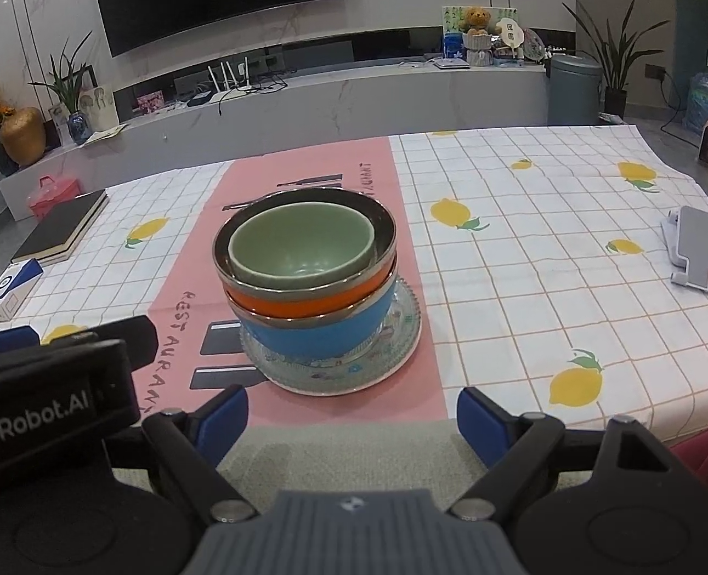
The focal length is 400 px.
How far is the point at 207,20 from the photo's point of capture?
150.3cm

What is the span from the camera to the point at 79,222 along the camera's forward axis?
0.586 metres

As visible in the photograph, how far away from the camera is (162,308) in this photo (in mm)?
407

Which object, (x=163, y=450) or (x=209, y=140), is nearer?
(x=163, y=450)

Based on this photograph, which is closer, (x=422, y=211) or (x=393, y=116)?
(x=422, y=211)

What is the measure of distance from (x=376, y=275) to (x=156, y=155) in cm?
190.3

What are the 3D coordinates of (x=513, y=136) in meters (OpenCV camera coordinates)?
(0.279, -0.266, 0.654)

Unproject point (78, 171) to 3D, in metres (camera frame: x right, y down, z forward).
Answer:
(-1.455, -0.620, 1.767)

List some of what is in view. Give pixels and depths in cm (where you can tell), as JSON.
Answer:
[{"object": "white phone stand", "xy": [695, 251], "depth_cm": 32.8}, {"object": "patterned glass plate", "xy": [392, 347]}, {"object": "blue bowl", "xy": [316, 333], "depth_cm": 25.3}, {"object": "green bowl", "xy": [302, 246], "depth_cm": 27.0}, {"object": "orange bowl", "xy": [306, 303], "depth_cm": 23.6}]

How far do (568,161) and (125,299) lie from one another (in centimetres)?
65.7

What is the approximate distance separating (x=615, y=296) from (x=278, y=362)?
31.1cm

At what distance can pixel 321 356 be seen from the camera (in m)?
0.272

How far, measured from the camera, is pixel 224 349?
35.2cm

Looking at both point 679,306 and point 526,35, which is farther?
point 526,35

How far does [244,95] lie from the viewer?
162.5cm

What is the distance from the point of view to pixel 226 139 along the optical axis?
5.706 ft

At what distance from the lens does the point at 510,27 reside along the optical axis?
1.561 meters

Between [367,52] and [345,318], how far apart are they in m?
1.906
